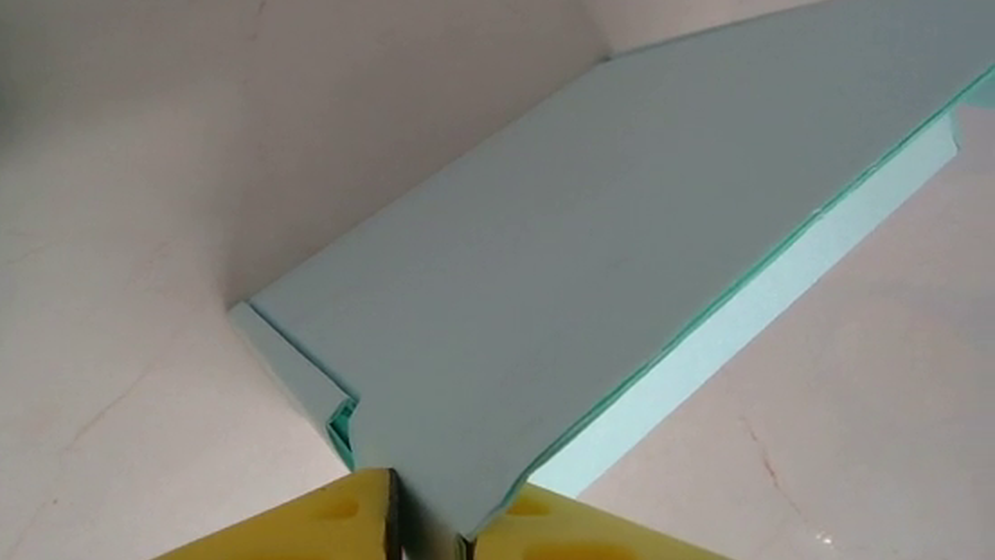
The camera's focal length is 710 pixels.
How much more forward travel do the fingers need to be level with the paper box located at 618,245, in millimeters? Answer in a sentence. Along the tool axis, the paper box located at 618,245 sits beyond the tool tip by 31 mm.
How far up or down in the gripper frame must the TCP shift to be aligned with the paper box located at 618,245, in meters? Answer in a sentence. In the gripper's frame, the vertical correction needed to align with the paper box located at 618,245 is 0.023 m up.
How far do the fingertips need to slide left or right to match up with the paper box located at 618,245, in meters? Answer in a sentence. The sideways correction needed to align the end effector with the paper box located at 618,245 is 0.029 m right.
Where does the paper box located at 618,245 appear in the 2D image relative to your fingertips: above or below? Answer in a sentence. In the 2D image, the paper box located at 618,245 is above the fingertips.
